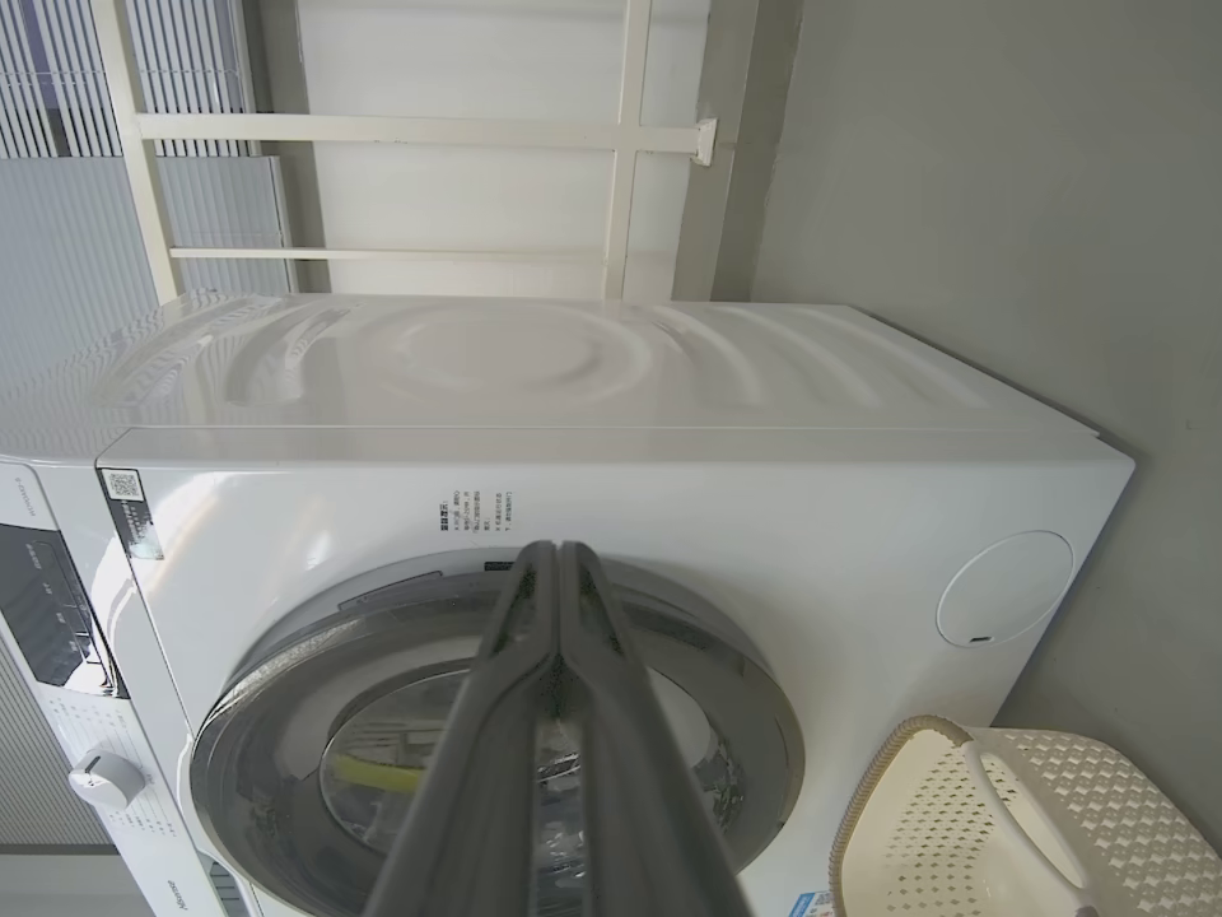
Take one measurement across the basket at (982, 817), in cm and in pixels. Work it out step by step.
Real size ≈ 21.6 cm
Endpoints: (845, 817), (1184, 817)
Size in pixels = 1184 − 845 = 339 px
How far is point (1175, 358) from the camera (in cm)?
37.0
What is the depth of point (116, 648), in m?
0.435
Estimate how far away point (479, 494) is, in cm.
36.9
